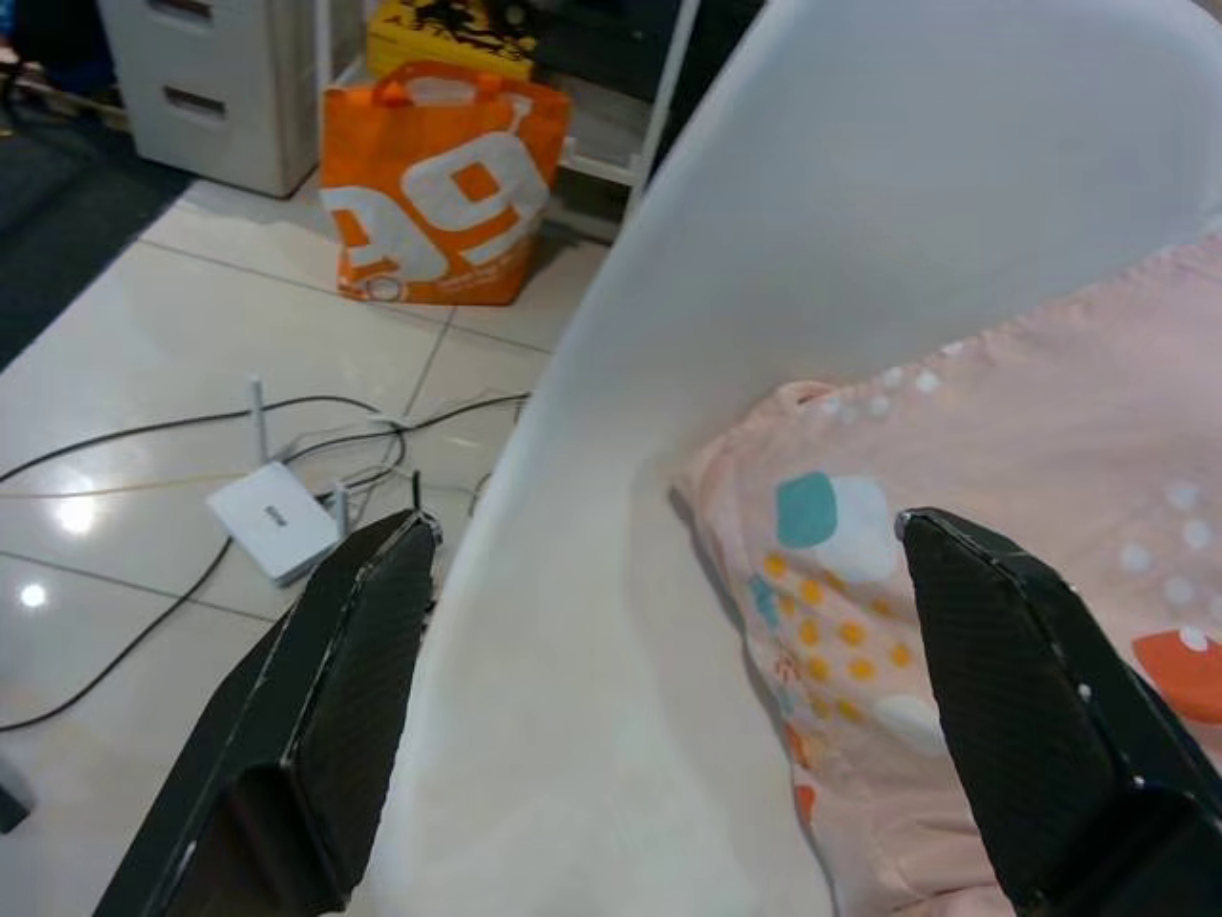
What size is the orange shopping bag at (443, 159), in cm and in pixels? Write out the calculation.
Physical size ~ 35.0 cm
Endpoints: (436, 303), (448, 65)
Apparent size = sqrt((448 - 436)**2 + (303 - 65)**2) = 238 px
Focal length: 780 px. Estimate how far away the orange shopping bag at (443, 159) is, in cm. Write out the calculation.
Depth = focal length * physical size / apparent size = 780 * 35.0 / 238 = 114.7 cm
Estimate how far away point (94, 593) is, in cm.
88.9
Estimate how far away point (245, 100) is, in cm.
120.0
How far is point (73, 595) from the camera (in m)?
0.883
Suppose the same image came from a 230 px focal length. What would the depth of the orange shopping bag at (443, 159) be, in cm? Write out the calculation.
Depth = focal length * physical size / apparent size = 230 * 35.0 / 238 = 33.8 cm
